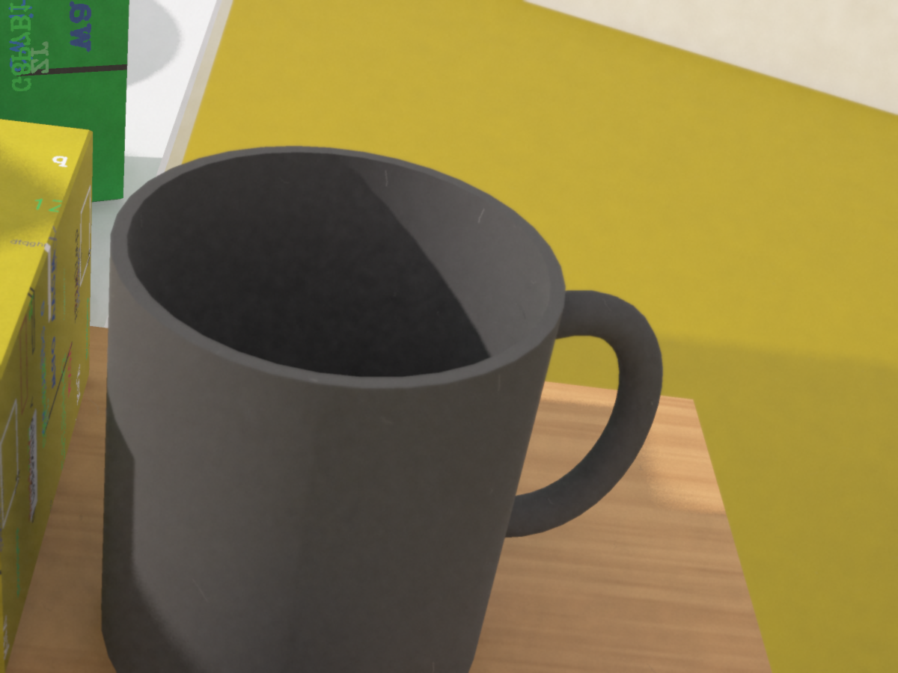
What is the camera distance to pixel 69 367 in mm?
330

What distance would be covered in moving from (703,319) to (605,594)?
1.711 m

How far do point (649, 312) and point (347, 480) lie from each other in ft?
5.886

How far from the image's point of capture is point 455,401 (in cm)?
22.9

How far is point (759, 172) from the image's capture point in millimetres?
2483

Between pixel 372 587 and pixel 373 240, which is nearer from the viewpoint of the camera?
pixel 372 587

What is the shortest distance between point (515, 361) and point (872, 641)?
137.7 cm

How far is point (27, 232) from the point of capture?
0.283 meters

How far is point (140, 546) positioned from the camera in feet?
0.845

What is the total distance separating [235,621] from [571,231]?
6.377 ft

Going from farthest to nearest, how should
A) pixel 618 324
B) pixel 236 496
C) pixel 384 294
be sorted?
pixel 384 294 → pixel 618 324 → pixel 236 496

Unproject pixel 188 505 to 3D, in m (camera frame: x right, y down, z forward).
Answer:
(-0.048, 0.031, 0.242)

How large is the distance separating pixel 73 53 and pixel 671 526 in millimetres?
236

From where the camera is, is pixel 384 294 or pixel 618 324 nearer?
pixel 618 324

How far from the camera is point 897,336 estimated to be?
6.755ft

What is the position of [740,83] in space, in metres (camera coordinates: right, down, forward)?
(0.630, -0.547, 2.847)

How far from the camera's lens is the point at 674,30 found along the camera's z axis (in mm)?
2951

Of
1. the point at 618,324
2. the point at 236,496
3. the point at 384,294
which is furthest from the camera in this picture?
the point at 384,294

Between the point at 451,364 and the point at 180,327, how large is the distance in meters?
0.094

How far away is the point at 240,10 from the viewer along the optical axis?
272.2 centimetres

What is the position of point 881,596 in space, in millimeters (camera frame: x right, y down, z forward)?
(509, 306, 1551)

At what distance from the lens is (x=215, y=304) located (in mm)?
299
